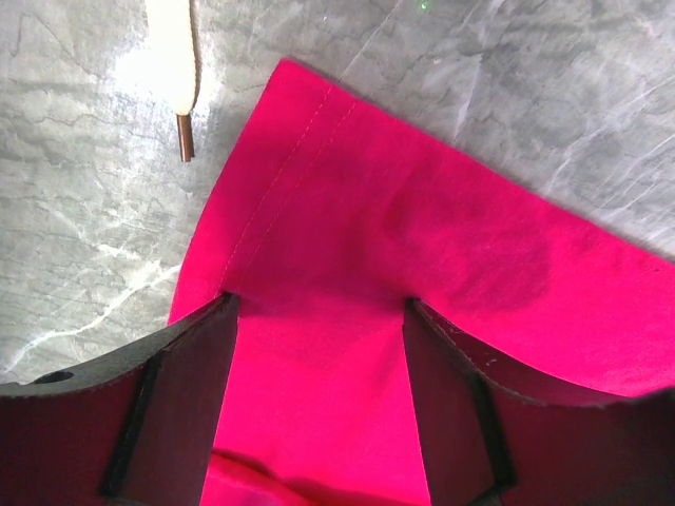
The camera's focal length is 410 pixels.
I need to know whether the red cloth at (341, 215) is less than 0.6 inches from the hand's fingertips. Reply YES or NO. NO
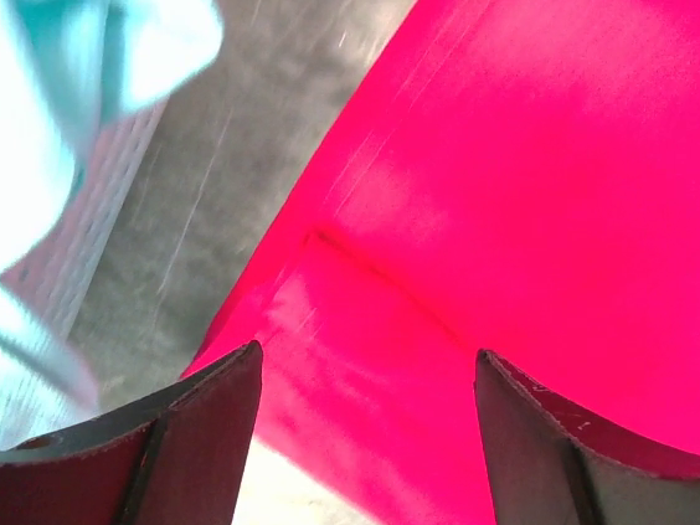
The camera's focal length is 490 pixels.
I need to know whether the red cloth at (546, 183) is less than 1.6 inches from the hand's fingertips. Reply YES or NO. NO
